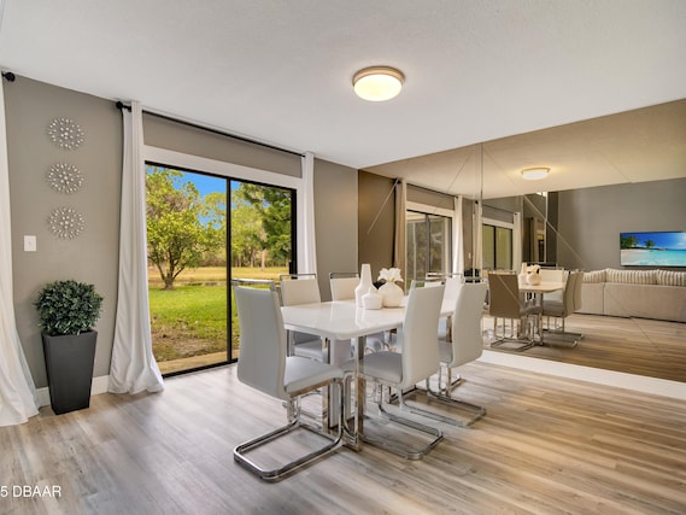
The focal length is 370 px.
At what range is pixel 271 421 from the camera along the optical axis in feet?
8.52

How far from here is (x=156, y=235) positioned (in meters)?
4.32

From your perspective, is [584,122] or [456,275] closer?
[584,122]

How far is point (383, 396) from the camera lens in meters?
3.07

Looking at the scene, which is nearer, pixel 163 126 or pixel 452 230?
pixel 163 126

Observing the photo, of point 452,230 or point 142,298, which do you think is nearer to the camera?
point 142,298

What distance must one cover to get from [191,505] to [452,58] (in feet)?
9.52

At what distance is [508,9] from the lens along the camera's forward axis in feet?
6.27

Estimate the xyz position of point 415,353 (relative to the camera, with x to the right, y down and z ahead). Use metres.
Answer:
(0.42, 0.56, 2.14)

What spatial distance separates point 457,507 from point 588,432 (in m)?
1.31

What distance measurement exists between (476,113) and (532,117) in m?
0.53

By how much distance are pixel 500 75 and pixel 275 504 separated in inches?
117

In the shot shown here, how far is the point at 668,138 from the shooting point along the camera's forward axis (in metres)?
3.00

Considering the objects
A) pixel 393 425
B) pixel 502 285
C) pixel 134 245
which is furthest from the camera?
pixel 502 285

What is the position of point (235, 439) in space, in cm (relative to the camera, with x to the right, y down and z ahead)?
(-67, 114, 233)

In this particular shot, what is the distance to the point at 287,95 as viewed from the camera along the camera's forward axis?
9.98 feet

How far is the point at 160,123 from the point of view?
351 cm

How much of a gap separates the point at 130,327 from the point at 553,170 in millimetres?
4245

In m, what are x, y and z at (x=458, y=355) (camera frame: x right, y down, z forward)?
(0.80, 0.67, 2.54)

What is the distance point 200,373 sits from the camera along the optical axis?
12.2ft

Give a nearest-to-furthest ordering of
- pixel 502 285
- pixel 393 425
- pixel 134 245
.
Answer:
pixel 393 425, pixel 134 245, pixel 502 285

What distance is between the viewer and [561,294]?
11.6 ft

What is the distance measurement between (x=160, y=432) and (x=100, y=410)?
703 mm
